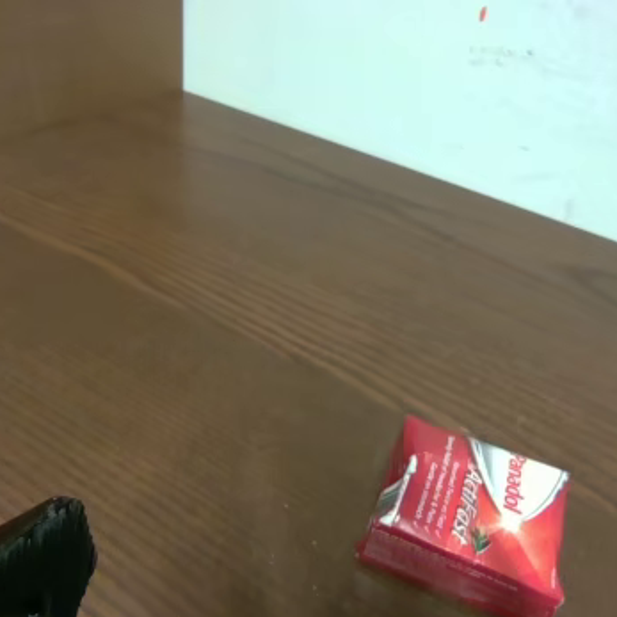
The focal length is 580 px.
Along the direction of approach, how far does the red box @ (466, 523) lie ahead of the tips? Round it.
0.11 meters
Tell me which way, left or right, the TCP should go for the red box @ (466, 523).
right
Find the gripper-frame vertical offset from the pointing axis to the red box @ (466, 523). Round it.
down: 0.12 meters
